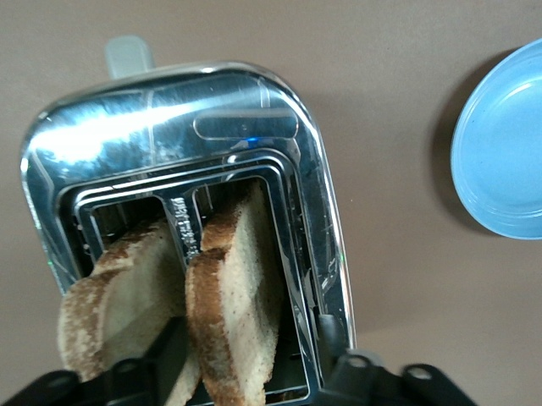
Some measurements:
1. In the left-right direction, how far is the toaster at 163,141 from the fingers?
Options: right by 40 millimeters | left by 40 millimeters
left by 40 millimeters
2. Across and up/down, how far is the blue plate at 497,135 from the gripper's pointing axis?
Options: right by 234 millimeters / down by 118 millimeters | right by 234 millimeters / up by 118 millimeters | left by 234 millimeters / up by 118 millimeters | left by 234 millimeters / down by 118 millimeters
right by 234 millimeters / up by 118 millimeters
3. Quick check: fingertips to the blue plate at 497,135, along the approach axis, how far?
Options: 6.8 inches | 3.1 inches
6.8 inches
